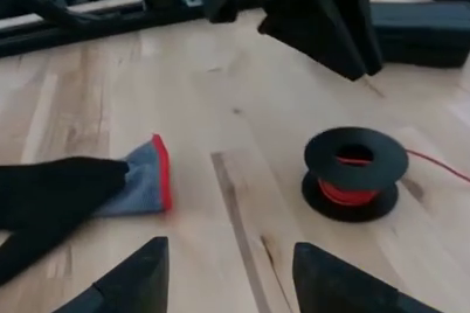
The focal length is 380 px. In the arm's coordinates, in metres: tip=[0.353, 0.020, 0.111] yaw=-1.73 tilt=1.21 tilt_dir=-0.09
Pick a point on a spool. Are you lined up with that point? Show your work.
Spool: pixel (356, 158)
Going straight down, the gripper lands: below the image
Offset right in the image ≈ 0.087 m
Offset up in the image ≈ 0.146 m
Image right, in the arm's axes = (cos(yaw), sin(yaw)) = (cos(-1.73), sin(-1.73)) = (-0.159, -0.987)
Image up, in the arm's axes = (-sin(yaw), cos(yaw)) = (0.987, -0.159)
Move = offset right × image right + offset up × image up = 0.087 × (-0.159, -0.987) + 0.146 × (0.987, -0.159) = (0.130, -0.109) m
New position = tip + move = (0.353, 0.020) + (0.130, -0.109) = (0.483, -0.089) m
Length of the move = √(0.130² + (-0.109)²) = 0.170 m
Lined up (within 0.02 m)? 0.170 ≥ 0.02, so no
